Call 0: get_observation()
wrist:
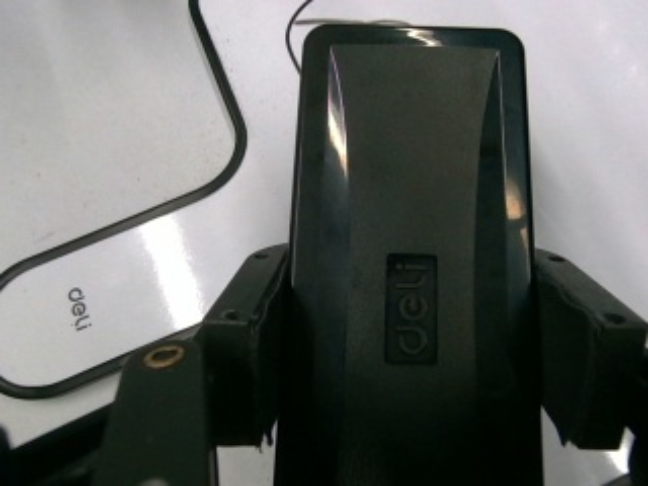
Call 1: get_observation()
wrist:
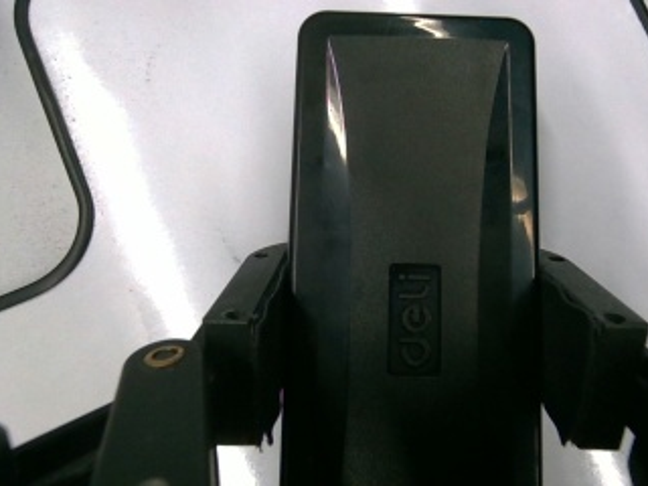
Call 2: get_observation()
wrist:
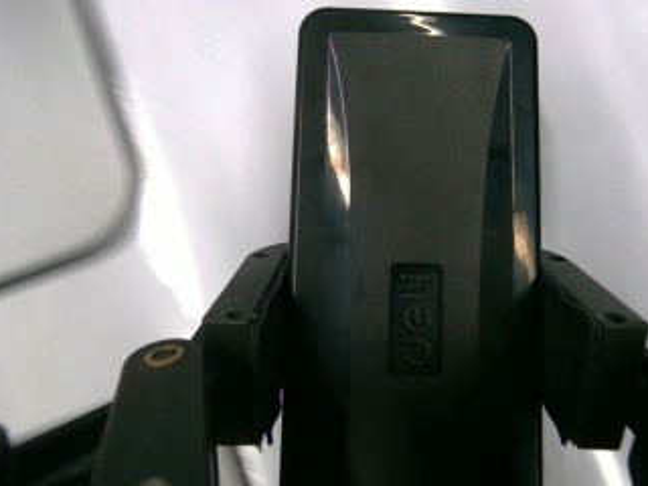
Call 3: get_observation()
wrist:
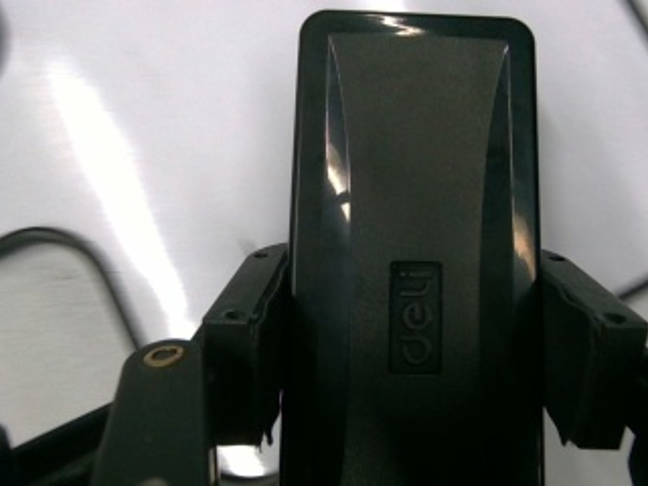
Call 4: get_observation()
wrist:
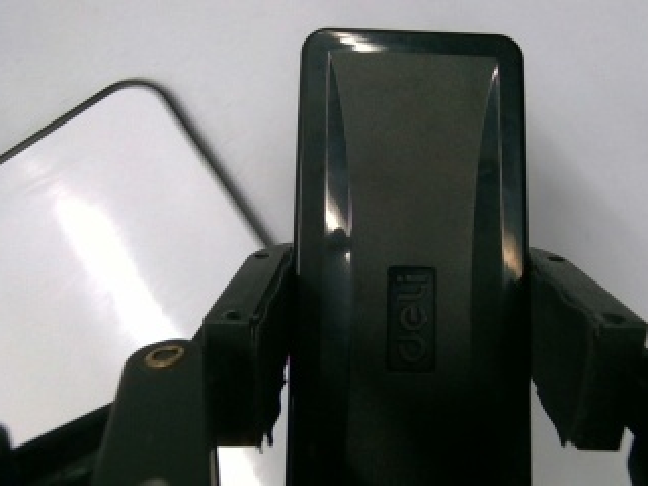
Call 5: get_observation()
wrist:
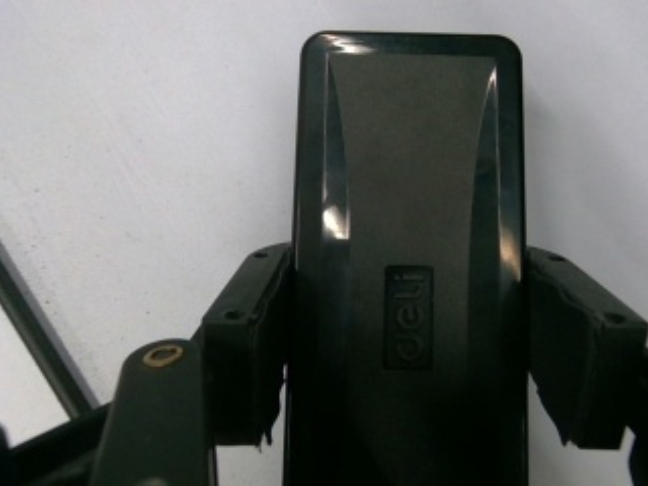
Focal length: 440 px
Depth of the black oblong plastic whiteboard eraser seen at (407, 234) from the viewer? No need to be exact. Roughly 0.08 m from the viewpoint.
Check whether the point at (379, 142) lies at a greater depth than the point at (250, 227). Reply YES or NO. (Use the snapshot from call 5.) NO
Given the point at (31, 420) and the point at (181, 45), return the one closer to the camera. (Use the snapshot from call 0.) The closer one is the point at (31, 420).
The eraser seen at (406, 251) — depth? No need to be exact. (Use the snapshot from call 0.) Maybe 0.08 m.
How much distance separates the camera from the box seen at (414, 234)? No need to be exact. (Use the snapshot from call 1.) Its depth is about 0.08 m.
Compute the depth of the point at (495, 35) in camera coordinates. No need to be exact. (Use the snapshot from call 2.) Roughly 0.08 m.
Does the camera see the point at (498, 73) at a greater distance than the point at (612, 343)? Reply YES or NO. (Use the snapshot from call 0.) YES
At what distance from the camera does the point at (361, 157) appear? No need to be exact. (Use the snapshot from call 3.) About 0.08 m.
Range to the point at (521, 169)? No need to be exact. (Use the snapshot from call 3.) Around 0.08 m.
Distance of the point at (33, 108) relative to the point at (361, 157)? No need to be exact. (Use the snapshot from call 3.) That's roughly 0.10 m.
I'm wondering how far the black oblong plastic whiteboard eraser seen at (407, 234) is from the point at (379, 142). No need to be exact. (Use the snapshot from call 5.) They're about 0.02 m apart.
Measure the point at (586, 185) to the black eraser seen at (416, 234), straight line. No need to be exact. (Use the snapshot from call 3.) Around 0.07 m.
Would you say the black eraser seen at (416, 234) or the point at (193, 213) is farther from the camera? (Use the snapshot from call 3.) That would be the point at (193, 213).
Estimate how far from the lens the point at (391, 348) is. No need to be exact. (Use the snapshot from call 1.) I'd estimate 0.07 m.
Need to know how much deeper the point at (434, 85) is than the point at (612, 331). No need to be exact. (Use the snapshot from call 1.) Approximately 0.02 m.
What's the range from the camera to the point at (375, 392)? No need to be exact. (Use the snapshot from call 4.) Estimated at 0.07 m.
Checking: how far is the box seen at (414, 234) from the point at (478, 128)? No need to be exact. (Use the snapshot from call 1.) They're about 0.02 m apart.
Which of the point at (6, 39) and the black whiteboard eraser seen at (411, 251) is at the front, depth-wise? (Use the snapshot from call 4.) The black whiteboard eraser seen at (411, 251) is the nearer one.
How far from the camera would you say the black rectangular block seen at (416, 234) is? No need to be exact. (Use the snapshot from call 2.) Looks like 0.07 m.
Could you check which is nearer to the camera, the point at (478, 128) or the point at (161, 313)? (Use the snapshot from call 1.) The point at (478, 128) sits closer.
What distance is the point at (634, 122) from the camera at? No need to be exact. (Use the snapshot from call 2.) That's 0.11 m.
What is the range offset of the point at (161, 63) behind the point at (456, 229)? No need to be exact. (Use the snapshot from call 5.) Approximately 0.05 m.
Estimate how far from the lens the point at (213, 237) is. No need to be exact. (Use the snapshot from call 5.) It's roughly 0.12 m from the lens.
